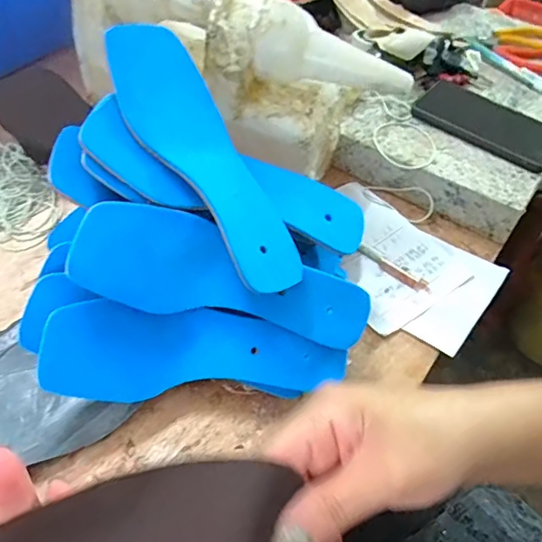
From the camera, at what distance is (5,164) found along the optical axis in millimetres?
605

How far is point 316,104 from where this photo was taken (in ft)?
1.702

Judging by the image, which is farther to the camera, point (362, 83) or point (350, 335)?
point (362, 83)

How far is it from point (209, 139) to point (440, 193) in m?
0.275

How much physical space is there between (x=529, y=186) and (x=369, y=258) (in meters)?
0.183

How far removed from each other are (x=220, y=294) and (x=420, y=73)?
1.401ft

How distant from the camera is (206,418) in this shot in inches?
17.27

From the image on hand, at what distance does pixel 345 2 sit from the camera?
763mm

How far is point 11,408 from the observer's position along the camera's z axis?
0.420 metres

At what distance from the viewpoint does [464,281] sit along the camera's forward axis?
53.2 cm

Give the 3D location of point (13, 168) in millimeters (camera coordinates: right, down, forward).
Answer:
(-296, -118, 601)

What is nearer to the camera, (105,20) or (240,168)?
(240,168)

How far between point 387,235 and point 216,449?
0.289 metres

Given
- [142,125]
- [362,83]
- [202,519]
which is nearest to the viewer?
[202,519]

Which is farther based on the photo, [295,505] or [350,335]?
[350,335]

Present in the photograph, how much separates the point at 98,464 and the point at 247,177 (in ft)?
0.846

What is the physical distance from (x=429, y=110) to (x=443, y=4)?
11.43 inches

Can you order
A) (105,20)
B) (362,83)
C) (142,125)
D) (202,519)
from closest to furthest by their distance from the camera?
(202,519) → (142,125) → (362,83) → (105,20)

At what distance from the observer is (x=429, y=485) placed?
227 millimetres

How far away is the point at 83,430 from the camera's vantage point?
16.21 inches

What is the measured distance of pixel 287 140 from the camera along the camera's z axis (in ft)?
1.666

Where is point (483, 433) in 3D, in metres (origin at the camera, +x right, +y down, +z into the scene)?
(0.100, 0.077, 0.246)

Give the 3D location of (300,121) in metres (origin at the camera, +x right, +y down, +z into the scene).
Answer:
(0.028, -0.144, 0.502)
